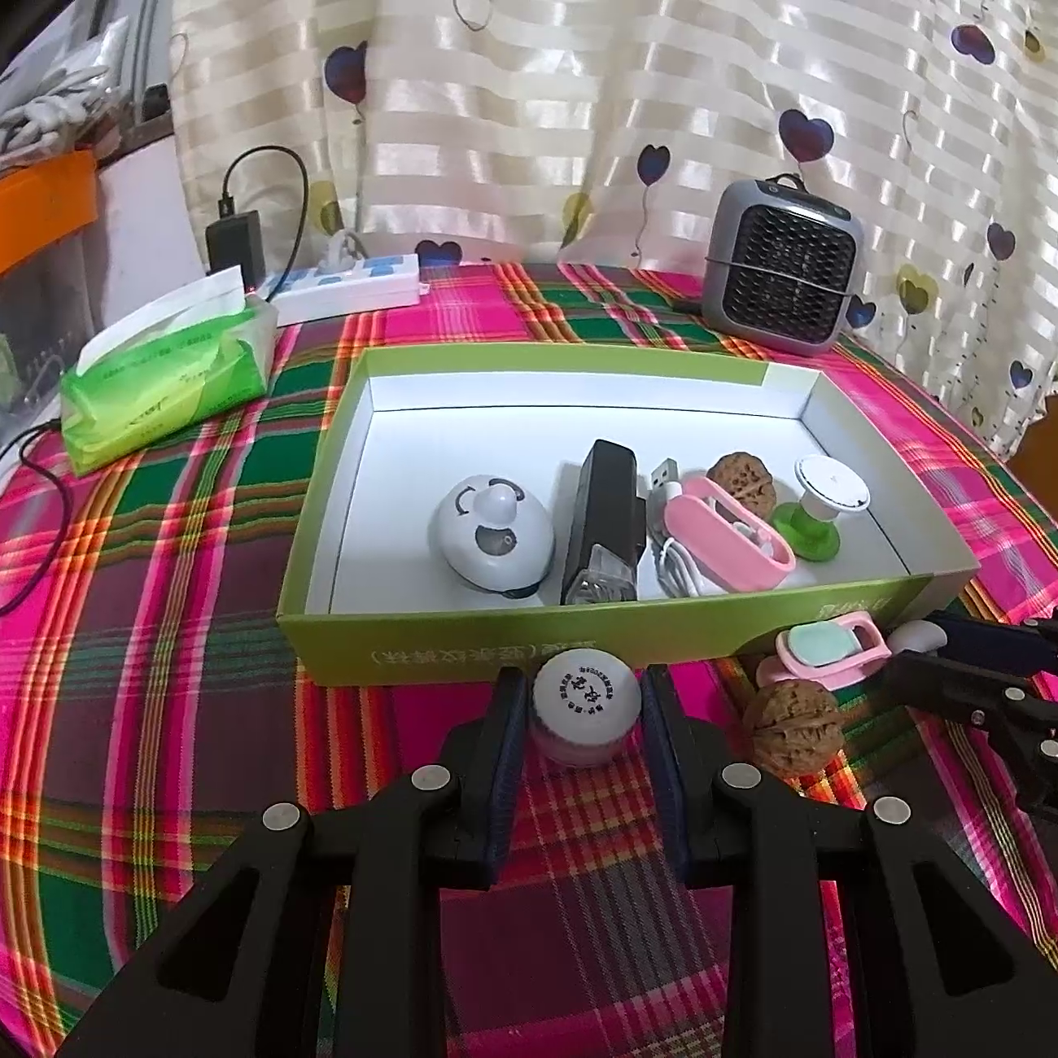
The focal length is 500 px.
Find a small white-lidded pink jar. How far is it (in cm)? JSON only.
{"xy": [584, 706], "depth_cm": 11.5}
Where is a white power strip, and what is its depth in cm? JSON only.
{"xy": [342, 285], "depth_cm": 30.1}
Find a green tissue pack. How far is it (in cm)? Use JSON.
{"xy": [168, 375], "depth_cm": 18.5}
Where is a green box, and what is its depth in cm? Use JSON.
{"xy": [437, 642], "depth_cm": 12.0}
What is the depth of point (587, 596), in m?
0.136
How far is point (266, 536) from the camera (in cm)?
16.4
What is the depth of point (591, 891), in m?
0.103
